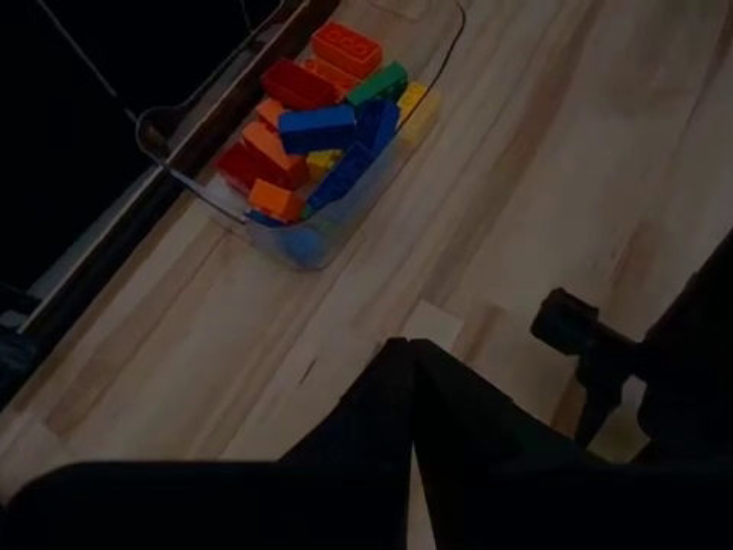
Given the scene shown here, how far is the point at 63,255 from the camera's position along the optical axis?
56.45 inches

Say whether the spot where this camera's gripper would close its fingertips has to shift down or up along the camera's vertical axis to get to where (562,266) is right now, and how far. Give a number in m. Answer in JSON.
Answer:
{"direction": "up", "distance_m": 0.028}

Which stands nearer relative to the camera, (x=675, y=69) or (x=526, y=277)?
(x=526, y=277)

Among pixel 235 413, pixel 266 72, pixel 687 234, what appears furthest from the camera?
pixel 266 72

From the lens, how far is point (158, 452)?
396 mm

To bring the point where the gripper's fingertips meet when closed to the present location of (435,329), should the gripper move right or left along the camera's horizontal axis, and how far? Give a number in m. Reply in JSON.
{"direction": "right", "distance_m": 0.048}

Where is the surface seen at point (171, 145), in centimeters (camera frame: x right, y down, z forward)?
(-18.9, -12.5, 48.2)

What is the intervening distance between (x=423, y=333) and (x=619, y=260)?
18.7 cm

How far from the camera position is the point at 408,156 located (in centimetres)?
49.6

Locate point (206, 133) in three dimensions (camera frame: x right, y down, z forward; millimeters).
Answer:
(-158, -140, 493)

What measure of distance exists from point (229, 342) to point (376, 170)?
0.658ft

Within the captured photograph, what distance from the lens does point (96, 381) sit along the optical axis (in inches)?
16.65

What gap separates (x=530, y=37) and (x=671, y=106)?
16.8 cm

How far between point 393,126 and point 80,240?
133.3 centimetres

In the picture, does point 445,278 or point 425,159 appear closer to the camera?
point 445,278

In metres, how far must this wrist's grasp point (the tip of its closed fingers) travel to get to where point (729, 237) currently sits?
0.244

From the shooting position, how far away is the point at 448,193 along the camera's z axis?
47.7cm

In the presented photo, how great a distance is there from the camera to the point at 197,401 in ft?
1.349

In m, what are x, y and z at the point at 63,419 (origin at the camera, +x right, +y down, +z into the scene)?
(-0.254, 0.121, 0.412)

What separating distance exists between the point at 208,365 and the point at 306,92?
0.270 m

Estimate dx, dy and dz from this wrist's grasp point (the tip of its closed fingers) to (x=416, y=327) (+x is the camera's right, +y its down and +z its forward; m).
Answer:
(0.032, 0.025, 0.314)

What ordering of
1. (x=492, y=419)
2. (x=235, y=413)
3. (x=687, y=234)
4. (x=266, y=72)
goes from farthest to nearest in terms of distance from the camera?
1. (x=266, y=72)
2. (x=687, y=234)
3. (x=235, y=413)
4. (x=492, y=419)

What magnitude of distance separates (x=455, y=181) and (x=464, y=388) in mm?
423

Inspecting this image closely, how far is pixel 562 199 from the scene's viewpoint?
0.466m

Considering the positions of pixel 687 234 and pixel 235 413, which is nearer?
pixel 235 413

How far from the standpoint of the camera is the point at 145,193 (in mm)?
479

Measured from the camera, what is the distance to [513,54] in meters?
0.547
